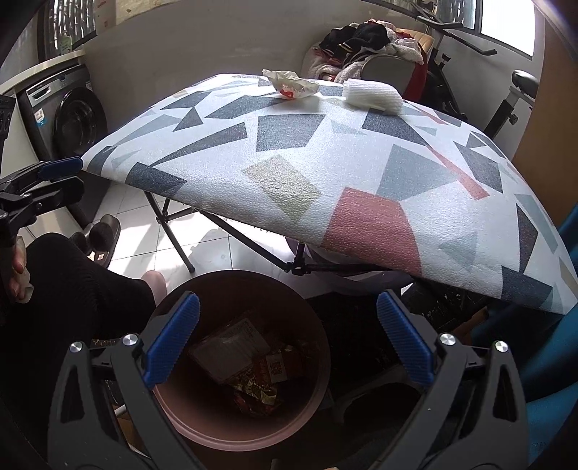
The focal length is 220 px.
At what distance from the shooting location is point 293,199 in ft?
0.641

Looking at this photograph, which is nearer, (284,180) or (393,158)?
(284,180)

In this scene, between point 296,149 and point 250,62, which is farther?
point 250,62

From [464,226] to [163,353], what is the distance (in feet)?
0.836

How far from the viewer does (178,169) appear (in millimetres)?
233

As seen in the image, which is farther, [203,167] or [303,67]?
[303,67]

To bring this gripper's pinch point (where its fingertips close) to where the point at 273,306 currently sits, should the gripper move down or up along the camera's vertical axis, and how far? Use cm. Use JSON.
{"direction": "down", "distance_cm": 8.4}

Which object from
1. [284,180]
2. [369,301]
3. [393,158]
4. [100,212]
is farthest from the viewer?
[100,212]

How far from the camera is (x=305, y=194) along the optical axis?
199mm

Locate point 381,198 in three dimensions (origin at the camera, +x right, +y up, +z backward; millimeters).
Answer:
(87, 31, -197)

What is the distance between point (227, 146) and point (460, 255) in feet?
0.937

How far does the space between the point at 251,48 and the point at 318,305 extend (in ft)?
4.454

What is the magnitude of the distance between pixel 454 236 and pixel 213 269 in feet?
2.278

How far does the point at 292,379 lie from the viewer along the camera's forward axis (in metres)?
0.341

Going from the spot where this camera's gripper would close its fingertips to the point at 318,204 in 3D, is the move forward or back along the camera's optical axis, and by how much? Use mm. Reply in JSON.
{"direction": "forward", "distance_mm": 62}

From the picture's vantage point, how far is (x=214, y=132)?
294mm

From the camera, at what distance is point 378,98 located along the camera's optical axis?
1.178 ft

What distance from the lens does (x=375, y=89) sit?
0.357 metres

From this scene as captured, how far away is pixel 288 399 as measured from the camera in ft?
1.009

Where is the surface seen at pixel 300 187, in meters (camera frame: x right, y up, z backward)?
(0.010, 0.042, -0.206)

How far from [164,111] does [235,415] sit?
64.8 cm

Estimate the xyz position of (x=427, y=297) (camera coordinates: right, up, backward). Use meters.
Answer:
(0.477, -0.227, -0.638)

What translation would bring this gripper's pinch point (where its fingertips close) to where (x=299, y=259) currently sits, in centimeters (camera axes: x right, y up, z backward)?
(1.9, -1.8, -30.2)

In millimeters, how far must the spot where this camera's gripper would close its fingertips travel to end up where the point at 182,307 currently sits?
64

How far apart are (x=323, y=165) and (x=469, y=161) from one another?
27.6cm

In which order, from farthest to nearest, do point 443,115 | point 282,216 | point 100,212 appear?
point 100,212
point 443,115
point 282,216

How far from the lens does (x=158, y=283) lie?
0.610 metres
